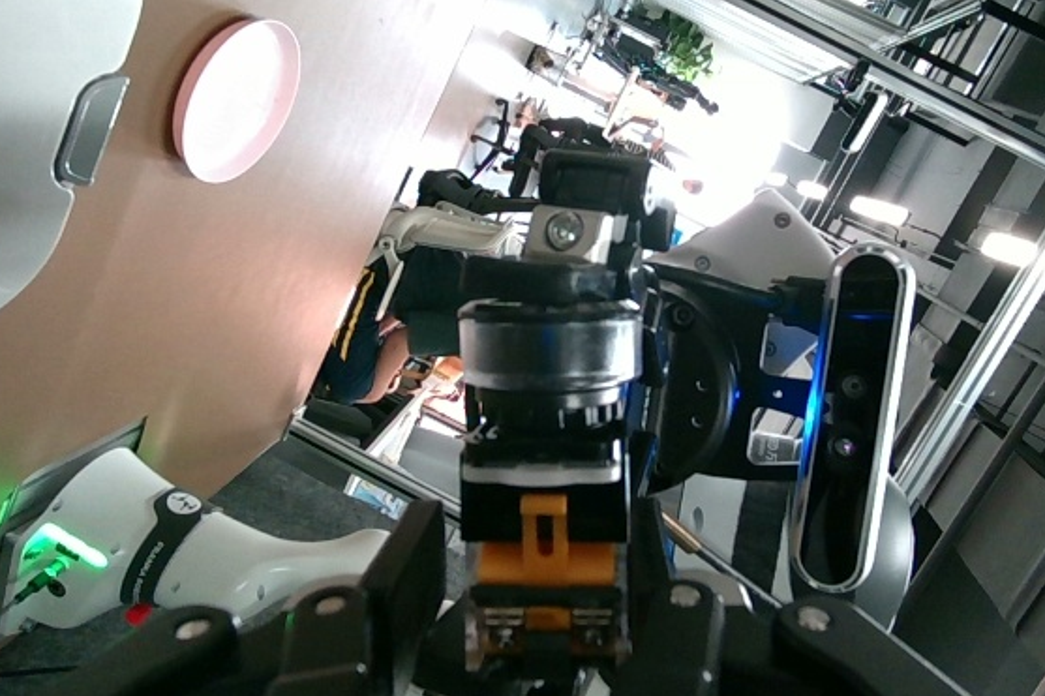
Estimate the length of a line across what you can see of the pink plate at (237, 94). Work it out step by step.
Actual size: about 18.5 cm
Edge pixels: (197, 175), (274, 20)
Size in the image = sqrt((274 - 197)^2 + (175 - 20)^2) = 173 px
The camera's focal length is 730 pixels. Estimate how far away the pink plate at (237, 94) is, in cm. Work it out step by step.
Depth = focal length * actual size / size in the image = 730 * 18.5 / 173 = 78.1 cm
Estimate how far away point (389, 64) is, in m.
1.151
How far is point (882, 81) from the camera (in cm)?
137.1
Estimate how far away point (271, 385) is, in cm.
133.5
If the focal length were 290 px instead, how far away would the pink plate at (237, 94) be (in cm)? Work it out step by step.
Depth = focal length * actual size / size in the image = 290 * 18.5 / 173 = 31.0 cm
